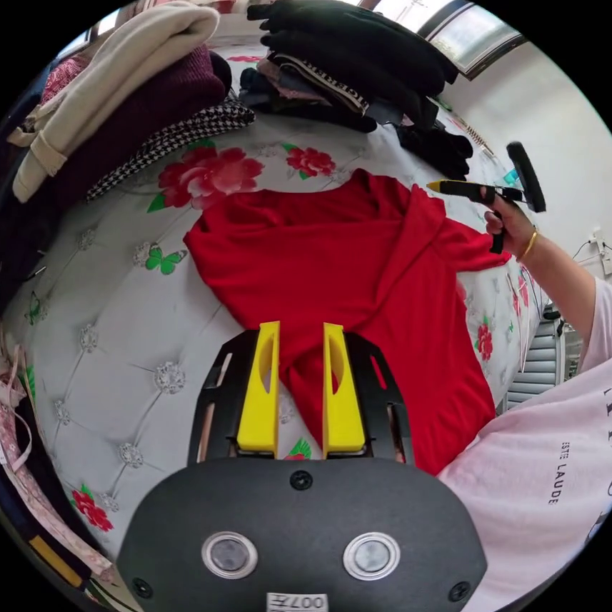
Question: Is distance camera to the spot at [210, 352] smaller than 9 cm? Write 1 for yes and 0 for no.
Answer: 0

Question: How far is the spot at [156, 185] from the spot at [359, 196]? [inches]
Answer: approximately 10.8 in

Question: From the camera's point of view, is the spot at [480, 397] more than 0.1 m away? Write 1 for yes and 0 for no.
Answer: 1

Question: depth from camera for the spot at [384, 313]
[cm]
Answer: approximately 22.5 cm

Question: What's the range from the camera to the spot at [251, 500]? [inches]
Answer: approximately 1.4 in

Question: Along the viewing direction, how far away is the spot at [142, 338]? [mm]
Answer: approximately 156 mm

